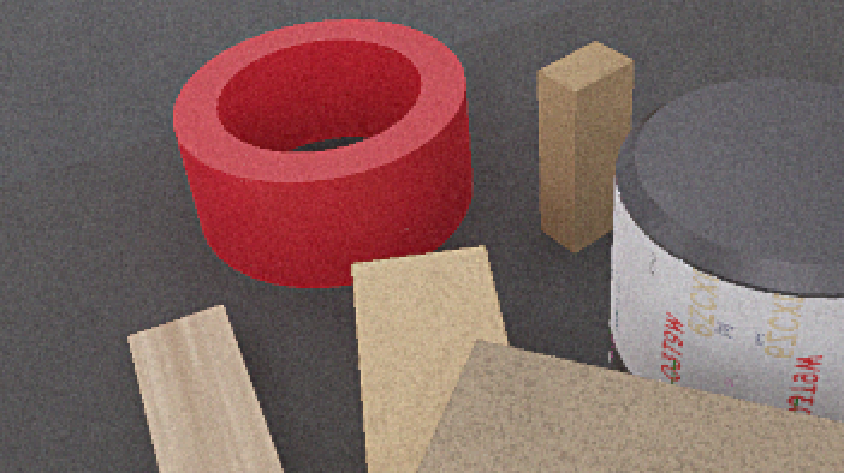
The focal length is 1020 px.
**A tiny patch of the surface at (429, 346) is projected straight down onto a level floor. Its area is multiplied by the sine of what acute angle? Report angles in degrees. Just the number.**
90

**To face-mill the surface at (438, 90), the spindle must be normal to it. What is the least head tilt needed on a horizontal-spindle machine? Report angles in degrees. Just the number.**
90

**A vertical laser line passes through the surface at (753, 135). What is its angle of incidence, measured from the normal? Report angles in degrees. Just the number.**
0

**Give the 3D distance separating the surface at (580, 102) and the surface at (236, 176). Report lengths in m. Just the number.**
0.115

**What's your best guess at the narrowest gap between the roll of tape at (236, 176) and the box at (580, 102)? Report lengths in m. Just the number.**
0.030

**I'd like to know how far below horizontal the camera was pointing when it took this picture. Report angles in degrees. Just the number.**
41

